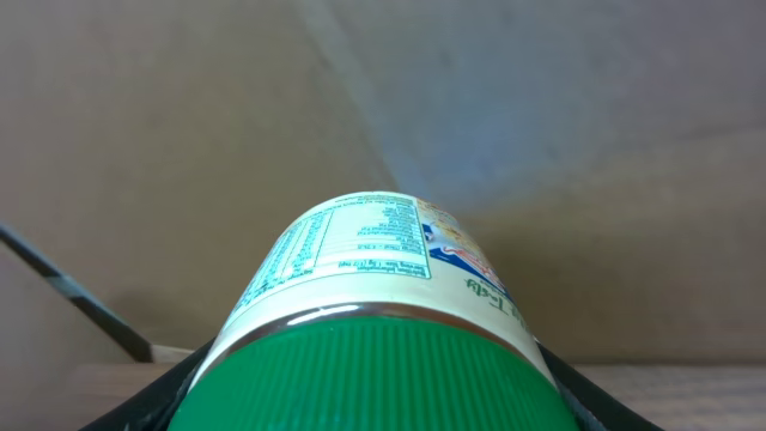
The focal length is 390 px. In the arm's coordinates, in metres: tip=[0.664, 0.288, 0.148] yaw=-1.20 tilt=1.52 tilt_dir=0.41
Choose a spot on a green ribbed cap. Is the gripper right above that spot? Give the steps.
Green ribbed cap: pixel (354, 372)
Going straight down, the gripper lands at: (379, 356)
Gap right in the image ≈ 0.011 m, after correcting for the viewing angle (in raw pixels, the point is left of the landing spot)
Gap up in the image ≈ -0.029 m
Image right, in the arm's axes = (cos(yaw), sin(yaw)) = (cos(-1.20), sin(-1.20)) = (0.362, -0.932)
Image up, in the arm's axes = (-sin(yaw), cos(yaw)) = (0.932, 0.362)
Move = gap right × image right + gap up × image up = 0.011 × (0.362, -0.932) + (-0.029) × (0.932, 0.362) = (-0.023, -0.021) m
Target = tip + move = (0.664, 0.288) + (-0.023, -0.021) = (0.641, 0.267) m
Length of the move = √((-0.023)² + (-0.021)²) = 0.031 m
Lined up (within 0.02 m)? 0.031 ≥ 0.02, so no
